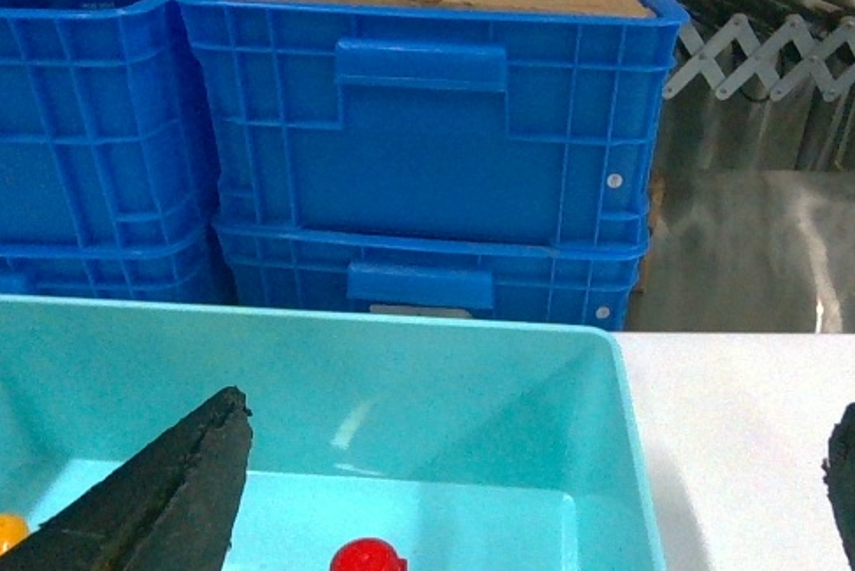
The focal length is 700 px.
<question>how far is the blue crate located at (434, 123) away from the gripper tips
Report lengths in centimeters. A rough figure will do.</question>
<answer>37cm</answer>
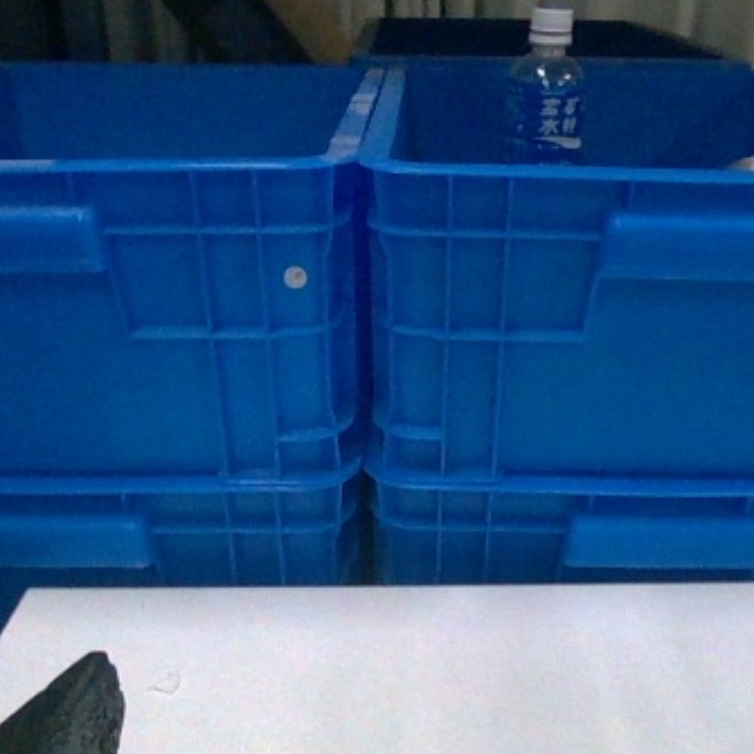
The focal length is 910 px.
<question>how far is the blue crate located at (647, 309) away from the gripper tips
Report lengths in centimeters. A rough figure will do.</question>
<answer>35cm</answer>
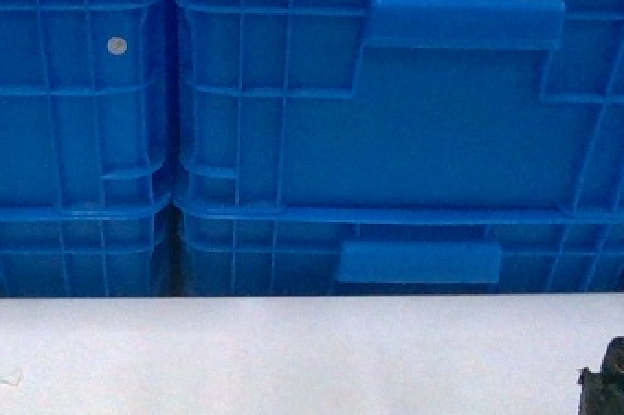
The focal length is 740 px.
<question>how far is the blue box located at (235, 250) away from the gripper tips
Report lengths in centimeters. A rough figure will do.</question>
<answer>38cm</answer>
